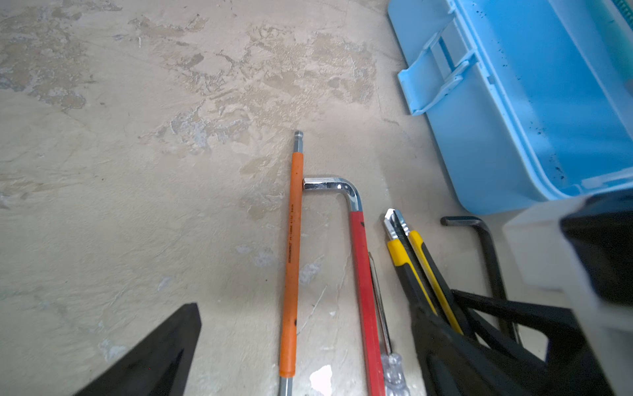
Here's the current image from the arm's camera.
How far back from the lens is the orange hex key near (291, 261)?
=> ~17 cm
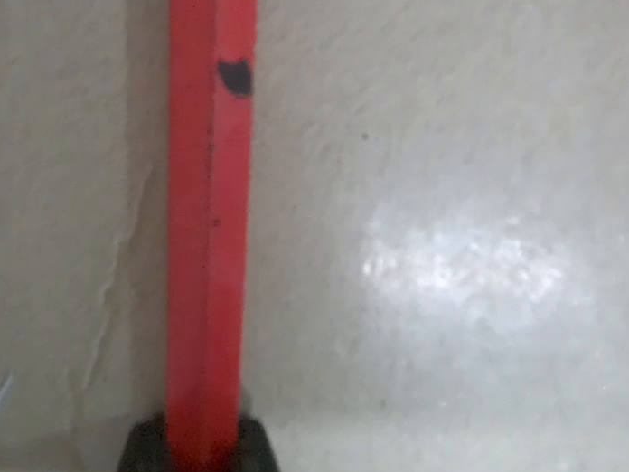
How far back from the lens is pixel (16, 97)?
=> ~7 cm
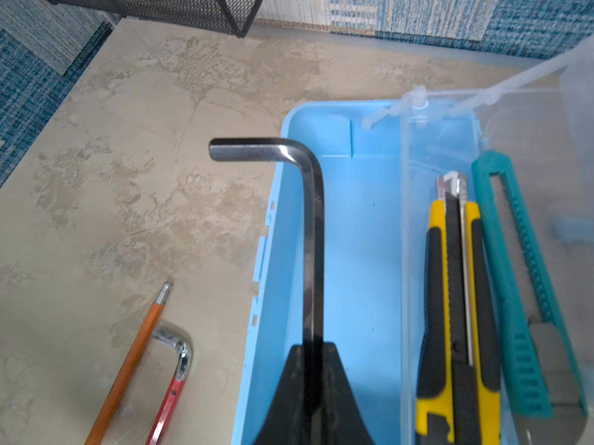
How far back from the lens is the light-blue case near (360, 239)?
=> ~25 cm
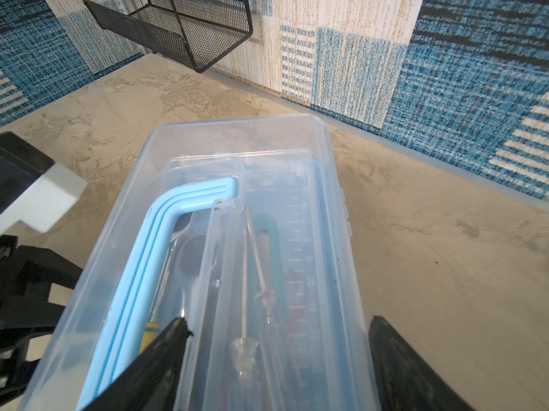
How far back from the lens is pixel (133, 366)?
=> ~7 cm
